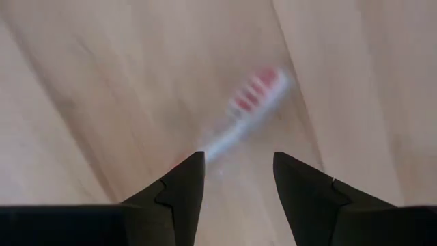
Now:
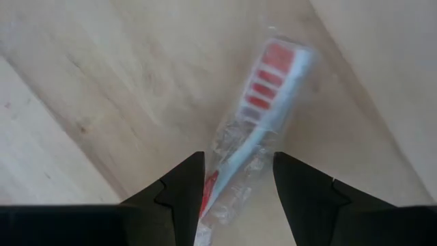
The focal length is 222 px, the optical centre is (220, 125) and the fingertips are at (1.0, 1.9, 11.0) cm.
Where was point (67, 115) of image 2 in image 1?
[64, 93]
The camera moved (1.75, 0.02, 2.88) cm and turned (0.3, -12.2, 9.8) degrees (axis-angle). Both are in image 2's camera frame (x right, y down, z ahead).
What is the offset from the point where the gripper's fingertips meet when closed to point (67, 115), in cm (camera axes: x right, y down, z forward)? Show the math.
In image 1: (64, 93)
Lens distortion: small
Without the rotation = (64, 93) rotated by (-0.3, 12.2, -9.8) degrees = (124, 118)
Parallax in x = 124 - 67 = 57 px
Pixels from centre = 124 - 220 = -96 px
Depth = (focal length * move right - pixels from centre * move ahead) / parallax = (222 * 1.75 - (-96) * 2.88) / 57 = (388.5 - (-276.48)) / 57 = 664.98 / 57 = 11.7 cm
Right of the camera = (x - centre x) * depth / focal length = (67 - 220) * 11.7 / 222 = -8.1 cm
Down from the camera = (y - centre y) * depth / focal length = (115 - 125) * 11.7 / 222 = -0.5 cm
Offset = (right, down, depth) - fingertips = (-8.1, -0.5, 11.7) - (1.0, 1.9, 11.0) = (-9.1, -2.4, 0.7) cm
Between the fingers? no
